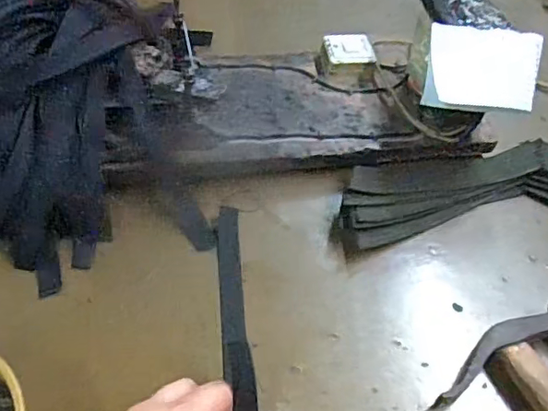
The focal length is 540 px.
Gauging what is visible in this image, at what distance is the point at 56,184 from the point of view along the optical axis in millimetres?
409

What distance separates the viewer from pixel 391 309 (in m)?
0.398

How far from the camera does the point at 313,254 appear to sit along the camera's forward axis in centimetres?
42.1

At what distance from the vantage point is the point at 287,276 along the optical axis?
16.08 inches

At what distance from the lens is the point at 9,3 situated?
0.399 meters

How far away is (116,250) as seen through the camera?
0.418 m

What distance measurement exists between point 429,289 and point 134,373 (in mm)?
224

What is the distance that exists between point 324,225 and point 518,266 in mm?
159

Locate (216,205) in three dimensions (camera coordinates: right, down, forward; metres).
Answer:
(-0.047, 0.000, 0.439)

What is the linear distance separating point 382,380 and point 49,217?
26.6 centimetres

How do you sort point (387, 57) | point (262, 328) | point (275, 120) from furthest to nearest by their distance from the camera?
point (387, 57)
point (275, 120)
point (262, 328)

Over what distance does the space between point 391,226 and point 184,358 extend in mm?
193

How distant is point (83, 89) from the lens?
0.423 m

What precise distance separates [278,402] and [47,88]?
0.283 metres

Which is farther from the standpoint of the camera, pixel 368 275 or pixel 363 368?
pixel 368 275

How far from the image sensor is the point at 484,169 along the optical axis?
480 millimetres

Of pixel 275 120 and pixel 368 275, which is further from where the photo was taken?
pixel 275 120

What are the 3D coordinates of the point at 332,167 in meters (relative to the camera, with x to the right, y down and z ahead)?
(0.049, -0.032, 0.456)

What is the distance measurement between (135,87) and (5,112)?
0.096 metres

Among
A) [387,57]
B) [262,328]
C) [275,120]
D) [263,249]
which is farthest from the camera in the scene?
[387,57]

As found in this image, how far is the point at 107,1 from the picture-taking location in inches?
17.27

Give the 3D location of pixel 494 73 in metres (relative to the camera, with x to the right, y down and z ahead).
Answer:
(0.172, -0.103, 0.424)
